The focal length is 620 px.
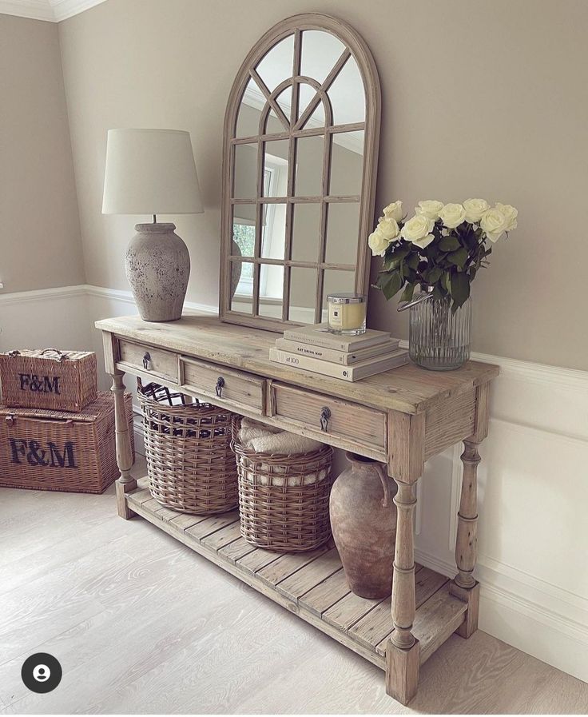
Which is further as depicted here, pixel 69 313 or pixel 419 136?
pixel 69 313

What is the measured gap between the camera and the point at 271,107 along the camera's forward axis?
2.13 metres

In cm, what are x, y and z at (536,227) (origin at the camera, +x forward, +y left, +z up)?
(163, -64, 35)

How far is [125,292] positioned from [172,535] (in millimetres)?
1347

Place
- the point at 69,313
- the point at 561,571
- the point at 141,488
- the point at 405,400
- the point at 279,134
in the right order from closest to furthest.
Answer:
the point at 405,400 < the point at 561,571 < the point at 279,134 < the point at 141,488 < the point at 69,313

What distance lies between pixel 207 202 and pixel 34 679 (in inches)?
70.8

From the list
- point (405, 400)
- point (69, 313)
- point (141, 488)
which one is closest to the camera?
point (405, 400)

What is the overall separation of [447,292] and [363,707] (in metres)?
1.12

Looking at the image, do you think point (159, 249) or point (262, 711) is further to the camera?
point (159, 249)

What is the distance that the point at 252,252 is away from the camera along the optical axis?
2.29 m

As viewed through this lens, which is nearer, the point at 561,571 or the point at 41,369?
the point at 561,571

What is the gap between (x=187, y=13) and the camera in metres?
2.45

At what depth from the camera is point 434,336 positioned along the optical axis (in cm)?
168

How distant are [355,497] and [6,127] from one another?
2553 millimetres

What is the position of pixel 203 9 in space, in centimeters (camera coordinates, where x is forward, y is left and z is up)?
(238, 35, 134)

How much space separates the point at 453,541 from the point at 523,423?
1.59 ft

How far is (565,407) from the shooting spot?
1.67 m

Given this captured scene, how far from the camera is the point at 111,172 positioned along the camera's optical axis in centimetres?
227

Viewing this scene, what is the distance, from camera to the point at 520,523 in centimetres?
183

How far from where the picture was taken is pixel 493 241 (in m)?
1.62

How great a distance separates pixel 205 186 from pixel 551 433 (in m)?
1.65

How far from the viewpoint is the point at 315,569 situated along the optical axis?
2.06m

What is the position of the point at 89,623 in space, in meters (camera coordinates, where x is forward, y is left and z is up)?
(1.99, 0.66, -0.85)
